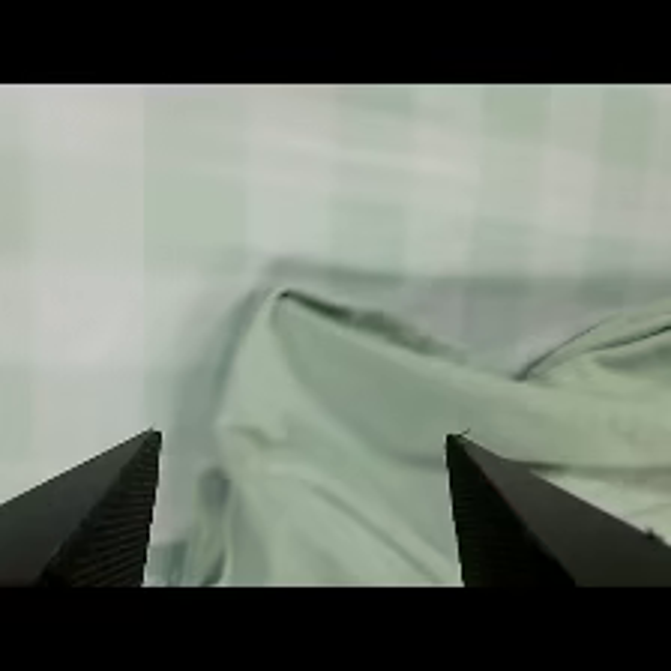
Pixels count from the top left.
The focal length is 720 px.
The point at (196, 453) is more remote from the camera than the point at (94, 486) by twenty centimetres.
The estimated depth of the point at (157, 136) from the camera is twenty-six centimetres.
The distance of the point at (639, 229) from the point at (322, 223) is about twenty centimetres.
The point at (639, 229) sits thirty-nine centimetres from the camera.
